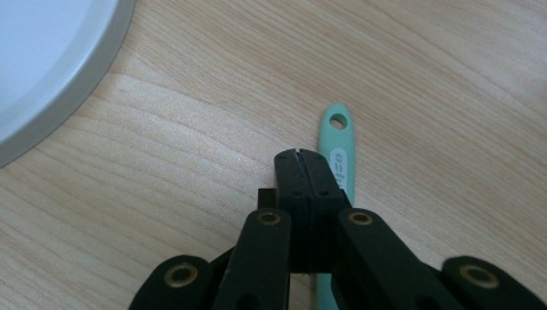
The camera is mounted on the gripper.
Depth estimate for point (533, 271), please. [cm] 11.4 cm
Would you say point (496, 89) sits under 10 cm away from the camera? nope
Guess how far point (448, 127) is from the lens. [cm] 12.7 cm
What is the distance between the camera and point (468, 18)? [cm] 14.1 cm
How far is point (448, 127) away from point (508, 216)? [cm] 4.5 cm
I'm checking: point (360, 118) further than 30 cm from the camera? nope
